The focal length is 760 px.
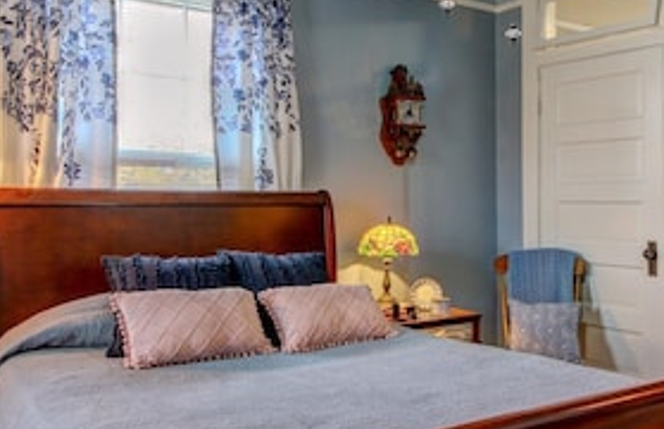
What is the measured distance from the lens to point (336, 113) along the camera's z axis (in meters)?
4.43

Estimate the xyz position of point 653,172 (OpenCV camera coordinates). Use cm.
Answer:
(183, -24, 412)

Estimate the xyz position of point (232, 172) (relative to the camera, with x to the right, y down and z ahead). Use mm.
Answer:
(-502, -216, 3981)

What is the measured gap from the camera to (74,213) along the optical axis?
3488 mm

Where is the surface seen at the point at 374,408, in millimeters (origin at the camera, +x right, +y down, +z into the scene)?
(126, 543, 2121)

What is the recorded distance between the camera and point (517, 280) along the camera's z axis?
4.54 metres

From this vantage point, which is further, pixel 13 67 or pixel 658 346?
pixel 658 346

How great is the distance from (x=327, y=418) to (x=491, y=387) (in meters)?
0.59

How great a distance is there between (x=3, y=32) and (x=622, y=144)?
10.7 ft

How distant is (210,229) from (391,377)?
155cm

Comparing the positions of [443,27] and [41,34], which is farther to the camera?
[443,27]

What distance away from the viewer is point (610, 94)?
14.3 feet

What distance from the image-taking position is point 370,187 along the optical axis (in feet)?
14.9

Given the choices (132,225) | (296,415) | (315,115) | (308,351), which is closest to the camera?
(296,415)

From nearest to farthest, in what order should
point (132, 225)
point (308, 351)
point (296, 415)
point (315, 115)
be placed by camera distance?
point (296, 415) < point (308, 351) < point (132, 225) < point (315, 115)

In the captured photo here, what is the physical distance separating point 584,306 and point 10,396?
3257 millimetres

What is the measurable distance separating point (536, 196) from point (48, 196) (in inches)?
115

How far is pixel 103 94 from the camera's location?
3652 mm

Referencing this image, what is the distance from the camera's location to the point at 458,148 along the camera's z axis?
4949 millimetres

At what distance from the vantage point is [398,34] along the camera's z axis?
468cm

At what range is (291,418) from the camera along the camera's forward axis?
80.3 inches

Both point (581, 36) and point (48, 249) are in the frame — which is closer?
point (48, 249)

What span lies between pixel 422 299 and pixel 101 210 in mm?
1777
